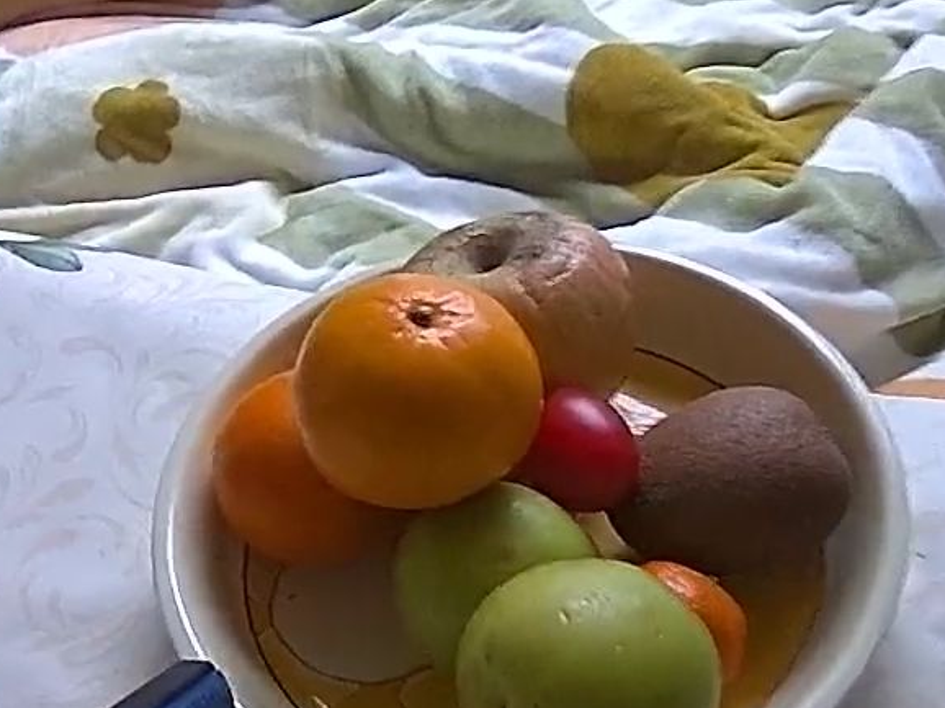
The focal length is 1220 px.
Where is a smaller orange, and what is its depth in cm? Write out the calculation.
Pixel: (273, 499)
Endpoints: (230, 408), (336, 563)
Apparent span = √((336 − 230)² + (563 − 408)²) = 188 px
Actual span ≈ 5.1 cm
Depth = focal length × actual span / apparent span = 1220 × 5.1 / 188 = 33.1 cm
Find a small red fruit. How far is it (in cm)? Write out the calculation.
Pixel: (582, 455)
Endpoints: (561, 505), (607, 401)
Apparent span = √((607 − 561)² + (505 − 401)²) = 114 px
Actual span ≈ 2.9 cm
Depth = focal length × actual span / apparent span = 1220 × 2.9 / 114 = 31.0 cm
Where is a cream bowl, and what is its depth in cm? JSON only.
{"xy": [702, 331], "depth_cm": 37.7}
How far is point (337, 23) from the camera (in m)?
0.898
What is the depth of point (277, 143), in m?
0.772
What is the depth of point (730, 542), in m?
0.308
